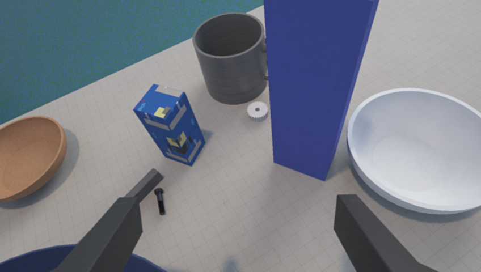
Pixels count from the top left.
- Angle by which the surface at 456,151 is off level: 37°
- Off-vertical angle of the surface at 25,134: 44°
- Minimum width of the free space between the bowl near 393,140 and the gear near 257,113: 9.7 centimetres
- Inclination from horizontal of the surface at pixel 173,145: 90°
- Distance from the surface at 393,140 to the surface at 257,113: 15.5 centimetres
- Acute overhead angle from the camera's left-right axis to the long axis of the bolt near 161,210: 72°
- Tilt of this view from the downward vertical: 35°
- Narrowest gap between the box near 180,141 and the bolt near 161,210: 3.7 centimetres
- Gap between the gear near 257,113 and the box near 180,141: 6.1 centimetres
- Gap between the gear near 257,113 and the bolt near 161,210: 13.2 centimetres
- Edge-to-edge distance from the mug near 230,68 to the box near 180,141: 6.3 centimetres
